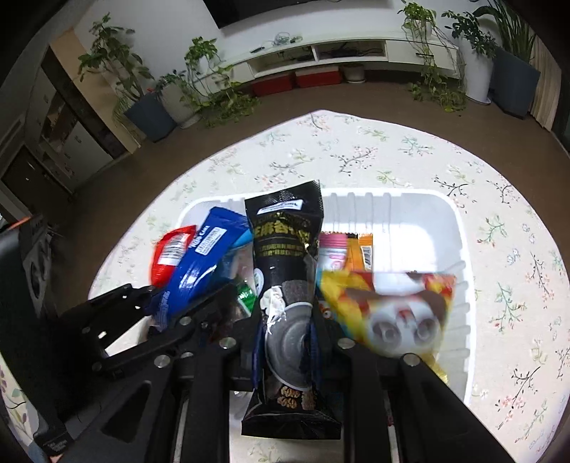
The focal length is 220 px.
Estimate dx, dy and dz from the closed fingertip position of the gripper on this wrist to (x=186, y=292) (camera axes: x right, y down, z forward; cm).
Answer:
(-6.8, -0.7, 0.4)

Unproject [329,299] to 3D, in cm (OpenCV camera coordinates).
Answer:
(2.0, 2.4, 9.7)

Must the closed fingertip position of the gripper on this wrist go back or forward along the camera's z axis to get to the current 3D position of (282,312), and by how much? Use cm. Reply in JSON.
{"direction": "back", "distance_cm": 4.3}

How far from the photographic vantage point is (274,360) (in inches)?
3.00

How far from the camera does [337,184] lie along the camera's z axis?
206 mm

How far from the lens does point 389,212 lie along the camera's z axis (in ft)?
0.549

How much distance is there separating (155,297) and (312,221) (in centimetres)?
12.4

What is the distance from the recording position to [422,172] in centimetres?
18.3

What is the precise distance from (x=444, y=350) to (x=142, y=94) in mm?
2506

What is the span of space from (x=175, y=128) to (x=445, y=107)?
7.656 ft

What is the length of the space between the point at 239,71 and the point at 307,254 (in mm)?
1741

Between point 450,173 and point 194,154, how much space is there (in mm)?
1522

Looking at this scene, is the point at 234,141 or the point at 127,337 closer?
the point at 127,337

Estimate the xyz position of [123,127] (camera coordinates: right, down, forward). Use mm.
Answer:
(-1893, -1406, 1736)

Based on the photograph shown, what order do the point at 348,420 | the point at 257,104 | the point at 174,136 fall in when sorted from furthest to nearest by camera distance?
the point at 174,136 > the point at 257,104 > the point at 348,420

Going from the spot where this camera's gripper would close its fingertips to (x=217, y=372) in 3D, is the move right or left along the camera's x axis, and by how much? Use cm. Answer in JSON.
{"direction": "left", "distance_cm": 2.2}

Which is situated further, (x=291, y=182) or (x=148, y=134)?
(x=148, y=134)

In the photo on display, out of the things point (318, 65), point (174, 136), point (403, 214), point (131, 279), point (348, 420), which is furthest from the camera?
point (174, 136)

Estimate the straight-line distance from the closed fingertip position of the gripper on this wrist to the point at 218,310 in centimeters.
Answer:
4.6

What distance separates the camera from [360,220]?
17.8 cm

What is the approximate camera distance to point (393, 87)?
1.083 metres

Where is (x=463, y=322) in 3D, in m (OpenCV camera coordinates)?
(0.117, 0.049, 0.101)

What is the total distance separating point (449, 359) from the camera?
4.01 inches

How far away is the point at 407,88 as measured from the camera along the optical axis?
3.448ft

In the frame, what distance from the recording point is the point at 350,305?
92 mm

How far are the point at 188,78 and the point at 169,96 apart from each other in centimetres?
22.2
